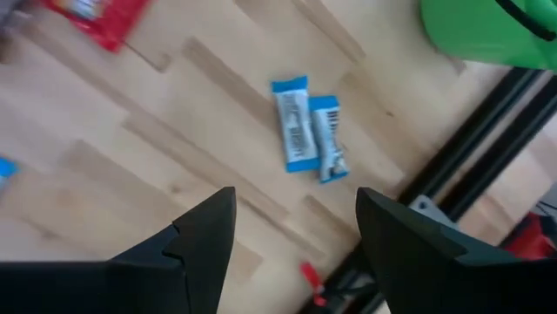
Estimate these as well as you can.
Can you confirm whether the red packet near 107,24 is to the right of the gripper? No
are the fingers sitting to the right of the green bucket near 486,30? No
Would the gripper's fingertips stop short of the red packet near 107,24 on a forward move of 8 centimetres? Yes
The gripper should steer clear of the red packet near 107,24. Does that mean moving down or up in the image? down
